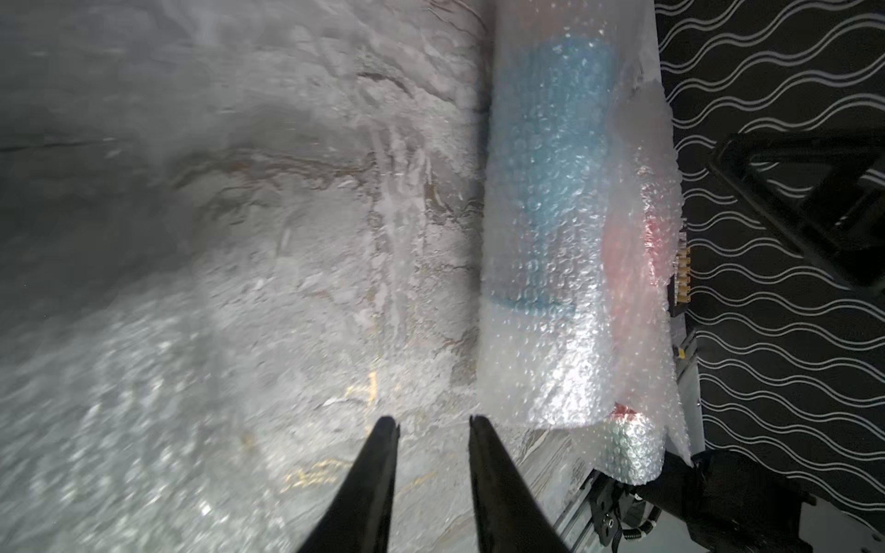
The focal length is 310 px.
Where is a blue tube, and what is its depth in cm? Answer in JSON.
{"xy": [550, 191], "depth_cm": 20.7}
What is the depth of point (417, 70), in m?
0.213
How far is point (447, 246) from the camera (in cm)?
23.2
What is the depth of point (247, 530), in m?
0.161
